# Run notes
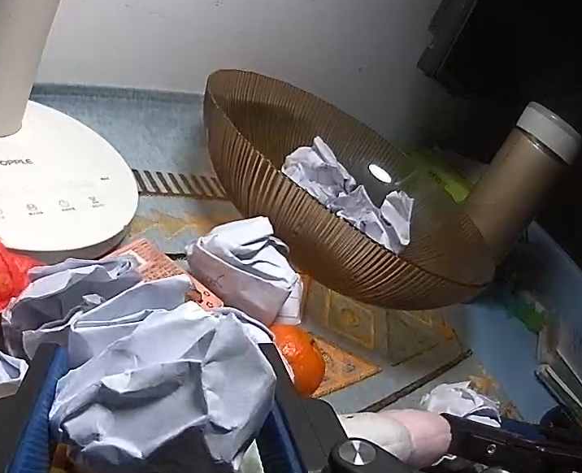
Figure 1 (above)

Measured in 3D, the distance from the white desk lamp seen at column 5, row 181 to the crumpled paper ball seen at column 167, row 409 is 7.6 in.
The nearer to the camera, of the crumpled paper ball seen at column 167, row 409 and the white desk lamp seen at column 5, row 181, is the crumpled paper ball.
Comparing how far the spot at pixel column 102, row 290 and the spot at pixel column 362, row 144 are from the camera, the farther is the spot at pixel column 362, row 144.
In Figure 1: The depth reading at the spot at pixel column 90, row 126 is 13.7 in.
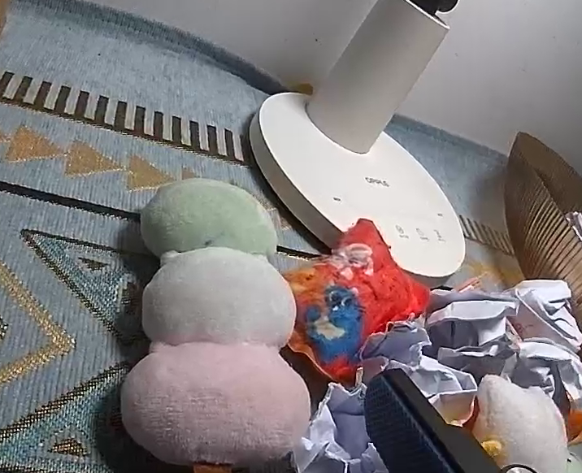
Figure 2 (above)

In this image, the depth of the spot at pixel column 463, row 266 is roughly 13.1 in.
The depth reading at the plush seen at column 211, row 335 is 5.8 in.
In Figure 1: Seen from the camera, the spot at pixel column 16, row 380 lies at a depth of 4.6 in.
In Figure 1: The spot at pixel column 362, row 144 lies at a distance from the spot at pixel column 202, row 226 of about 9.2 in.
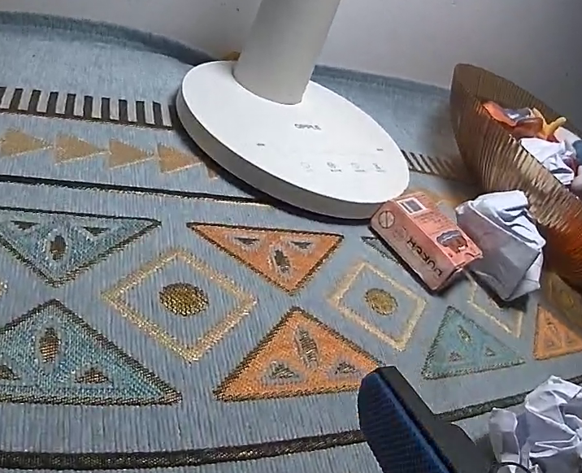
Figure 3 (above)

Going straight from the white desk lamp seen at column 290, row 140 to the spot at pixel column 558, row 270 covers 8.9 in.
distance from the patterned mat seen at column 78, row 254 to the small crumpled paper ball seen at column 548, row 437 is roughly 8.1 in
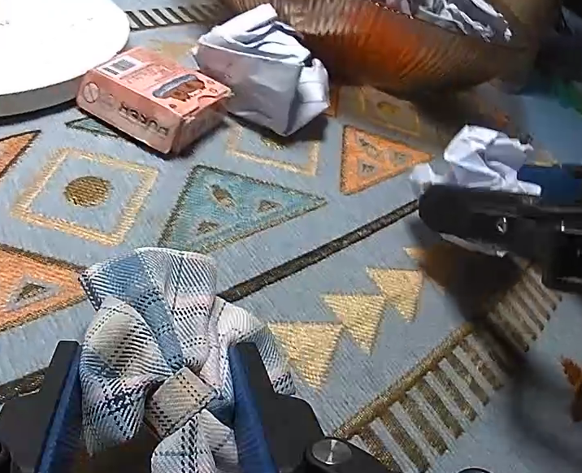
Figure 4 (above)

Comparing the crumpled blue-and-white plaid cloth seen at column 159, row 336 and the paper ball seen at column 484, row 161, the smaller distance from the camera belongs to the crumpled blue-and-white plaid cloth.
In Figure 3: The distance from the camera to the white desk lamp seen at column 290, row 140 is 11.3 in.
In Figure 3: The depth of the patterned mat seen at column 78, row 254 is 7.2 in.
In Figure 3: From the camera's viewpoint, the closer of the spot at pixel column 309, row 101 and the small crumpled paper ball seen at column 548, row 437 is the small crumpled paper ball seen at column 548, row 437.
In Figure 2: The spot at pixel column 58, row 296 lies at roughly 6.0 in from the camera.
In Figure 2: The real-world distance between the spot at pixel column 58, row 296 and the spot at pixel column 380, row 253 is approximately 5.4 in.
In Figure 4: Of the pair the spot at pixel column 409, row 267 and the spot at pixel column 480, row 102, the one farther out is the spot at pixel column 480, row 102.
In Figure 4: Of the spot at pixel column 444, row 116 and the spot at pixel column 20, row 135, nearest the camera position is the spot at pixel column 20, row 135.
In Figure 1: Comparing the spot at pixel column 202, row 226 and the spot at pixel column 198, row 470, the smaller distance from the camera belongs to the spot at pixel column 198, row 470.
